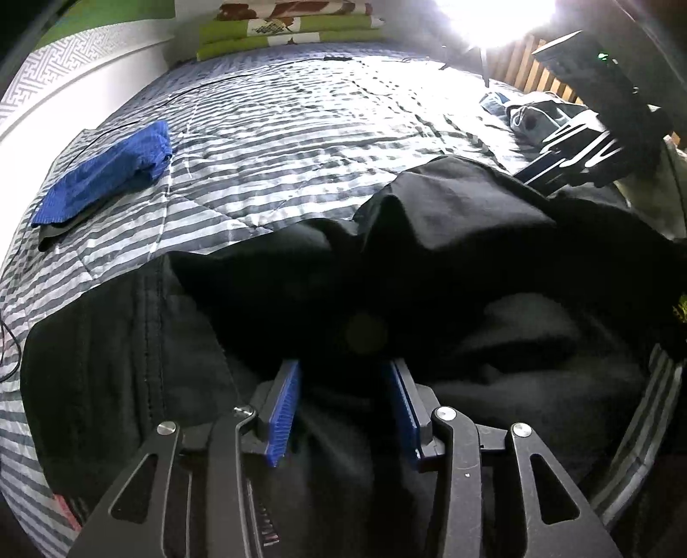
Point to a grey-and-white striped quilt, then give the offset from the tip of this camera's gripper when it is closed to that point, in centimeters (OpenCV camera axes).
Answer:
(300, 128), offset (-4.9, -22.3, 13.3)

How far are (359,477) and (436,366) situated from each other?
6.3 cm

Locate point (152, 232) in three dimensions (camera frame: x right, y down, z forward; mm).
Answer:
(-166, -53, 186)

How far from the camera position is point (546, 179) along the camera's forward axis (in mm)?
150

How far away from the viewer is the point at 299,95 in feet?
1.071

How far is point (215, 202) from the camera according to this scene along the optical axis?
0.202 metres

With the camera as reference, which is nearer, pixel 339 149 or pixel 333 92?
pixel 339 149

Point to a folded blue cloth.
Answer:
(102, 176)

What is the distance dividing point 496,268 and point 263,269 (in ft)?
0.383

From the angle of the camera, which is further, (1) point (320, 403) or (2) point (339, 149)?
(2) point (339, 149)

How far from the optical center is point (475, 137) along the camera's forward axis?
27.4 centimetres

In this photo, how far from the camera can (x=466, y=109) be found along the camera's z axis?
33.4 cm

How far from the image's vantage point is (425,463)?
0.209 feet

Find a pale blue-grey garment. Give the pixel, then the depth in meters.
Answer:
(533, 115), 0.256 meters

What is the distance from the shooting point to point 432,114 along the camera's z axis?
0.980ft

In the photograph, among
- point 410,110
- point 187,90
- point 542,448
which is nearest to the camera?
point 542,448

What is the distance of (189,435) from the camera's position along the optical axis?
0.066 metres

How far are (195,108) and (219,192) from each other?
0.976ft

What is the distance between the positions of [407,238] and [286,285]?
0.199 ft

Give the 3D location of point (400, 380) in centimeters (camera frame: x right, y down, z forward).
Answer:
(2.2, 3.3, 9.6)
